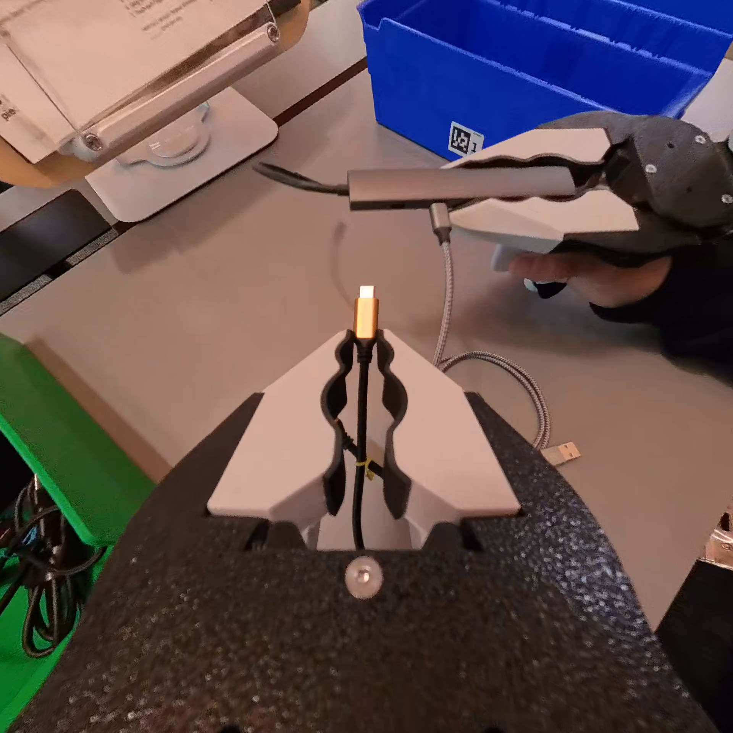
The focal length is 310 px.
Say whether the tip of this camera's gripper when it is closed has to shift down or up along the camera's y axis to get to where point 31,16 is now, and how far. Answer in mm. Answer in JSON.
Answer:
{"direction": "up", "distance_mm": 225}

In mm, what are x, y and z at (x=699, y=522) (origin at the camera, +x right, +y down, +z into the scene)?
(238, 111, 220)

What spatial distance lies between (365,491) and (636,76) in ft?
1.71

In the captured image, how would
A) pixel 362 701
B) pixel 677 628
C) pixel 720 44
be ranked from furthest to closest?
pixel 720 44, pixel 677 628, pixel 362 701

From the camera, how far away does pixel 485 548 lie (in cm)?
5.8

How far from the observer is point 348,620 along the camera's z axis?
1.78 inches

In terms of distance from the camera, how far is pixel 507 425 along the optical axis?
3.34 inches

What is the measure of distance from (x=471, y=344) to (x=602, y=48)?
37.7 centimetres

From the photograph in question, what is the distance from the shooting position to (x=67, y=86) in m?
0.23

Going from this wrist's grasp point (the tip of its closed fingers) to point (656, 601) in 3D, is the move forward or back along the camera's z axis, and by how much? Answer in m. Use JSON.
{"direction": "forward", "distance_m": 0.053}

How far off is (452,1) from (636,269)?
41.3cm

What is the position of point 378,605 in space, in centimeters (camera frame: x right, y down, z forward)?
(0.2, 3.6, 4.7)

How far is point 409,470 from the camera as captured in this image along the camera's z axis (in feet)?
0.24

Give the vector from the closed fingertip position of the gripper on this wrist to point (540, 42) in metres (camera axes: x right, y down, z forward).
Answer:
(0.210, -0.376, 0.218)

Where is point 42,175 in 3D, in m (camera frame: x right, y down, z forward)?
(-0.257, -0.152, 0.244)

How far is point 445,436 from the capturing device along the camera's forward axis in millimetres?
81

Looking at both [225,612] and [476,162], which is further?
[476,162]

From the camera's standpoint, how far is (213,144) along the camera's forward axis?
388mm

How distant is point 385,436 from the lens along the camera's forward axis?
0.26m

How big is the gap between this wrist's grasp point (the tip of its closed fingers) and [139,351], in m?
0.26

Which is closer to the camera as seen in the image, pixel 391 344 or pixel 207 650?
pixel 207 650

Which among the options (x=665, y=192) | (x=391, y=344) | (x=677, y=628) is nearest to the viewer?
(x=391, y=344)

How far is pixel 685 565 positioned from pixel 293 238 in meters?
0.42

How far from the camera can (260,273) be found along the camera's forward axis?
32.0 cm

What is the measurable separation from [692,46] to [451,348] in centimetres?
38.6

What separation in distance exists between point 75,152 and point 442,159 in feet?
1.15

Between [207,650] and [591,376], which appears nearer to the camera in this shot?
[207,650]
